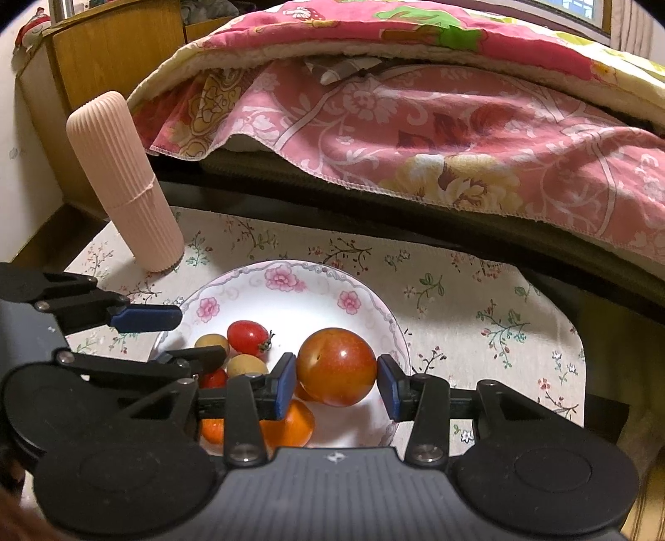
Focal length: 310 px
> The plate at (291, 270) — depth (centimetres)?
24.0 centimetres
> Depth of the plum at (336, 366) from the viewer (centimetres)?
13.1 centimetres
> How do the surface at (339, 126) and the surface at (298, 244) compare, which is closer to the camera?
the surface at (339, 126)
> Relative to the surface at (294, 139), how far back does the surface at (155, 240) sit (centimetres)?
5.6 centimetres
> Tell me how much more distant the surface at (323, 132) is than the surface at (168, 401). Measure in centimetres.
12.7 centimetres
